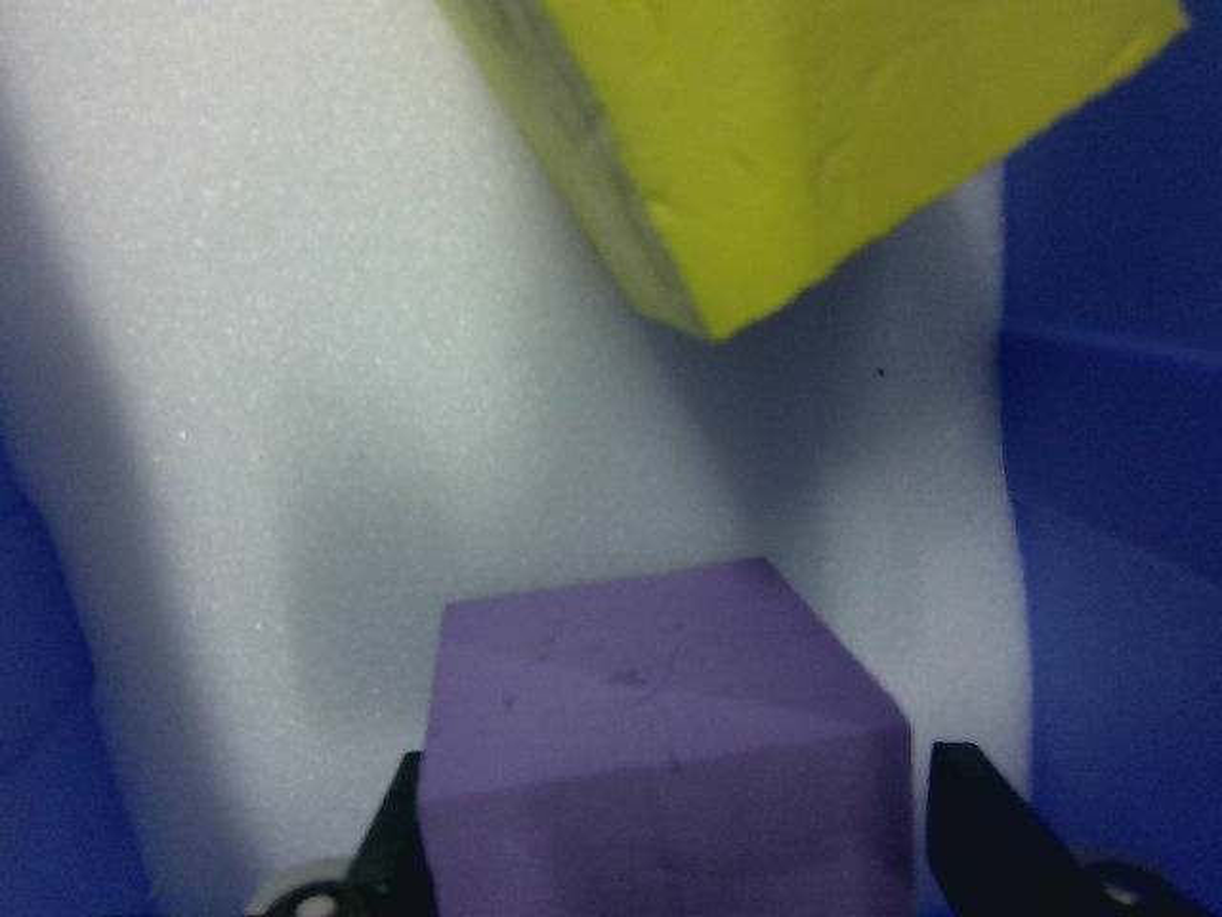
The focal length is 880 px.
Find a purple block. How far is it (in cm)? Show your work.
Position in the image: (659, 736)
Endpoints: (426, 738), (909, 738)
Size in pixels = 909 − 426 = 483 px
Actual size ≈ 6.1 cm
Distance from the camera = focal length × actual size ÷ size in pixels = 880 × 6.1 ÷ 483 = 11.1 cm
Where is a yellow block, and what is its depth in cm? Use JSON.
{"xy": [820, 134], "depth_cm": 8.9}
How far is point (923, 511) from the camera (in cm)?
16.7
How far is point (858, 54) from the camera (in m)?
0.088
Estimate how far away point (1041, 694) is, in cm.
17.5
